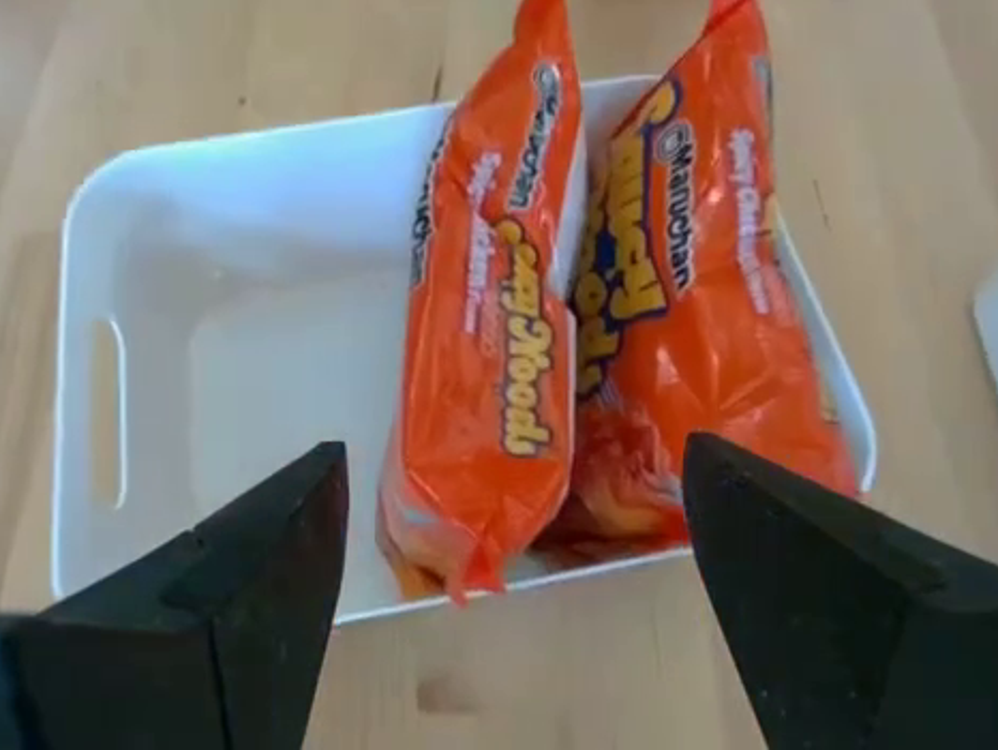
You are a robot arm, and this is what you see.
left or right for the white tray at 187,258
Hmm, left.

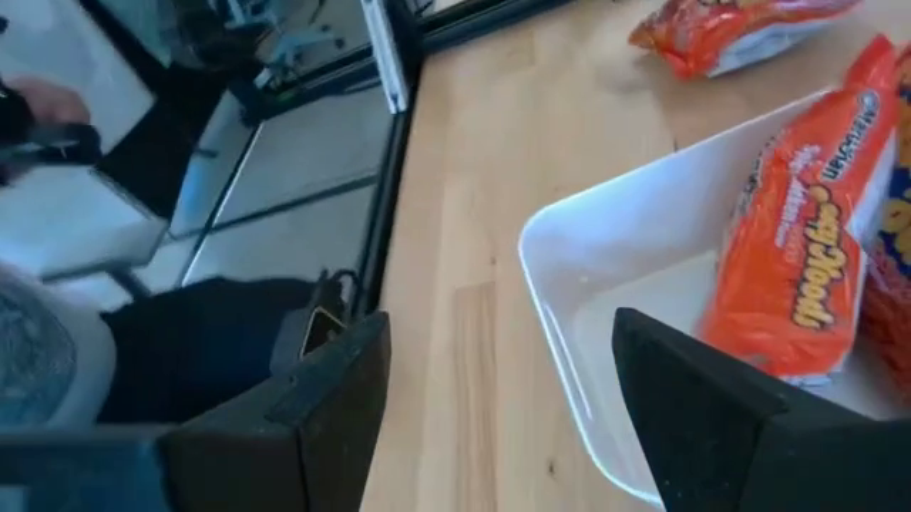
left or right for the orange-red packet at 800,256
Hmm, right.

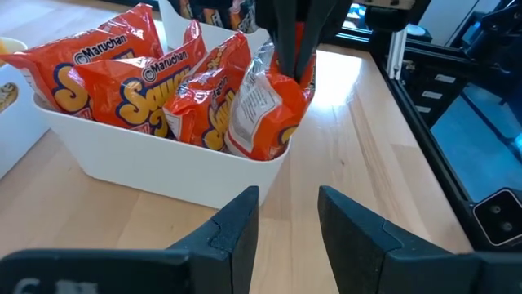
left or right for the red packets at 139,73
Hmm, left.

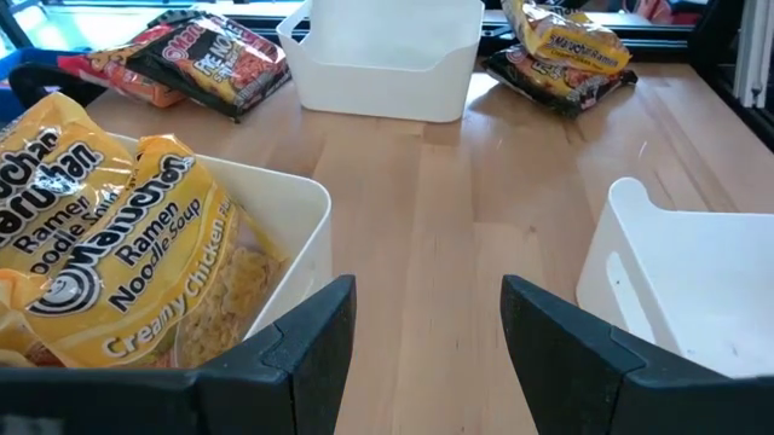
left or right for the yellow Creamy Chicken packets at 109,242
Hmm, left.

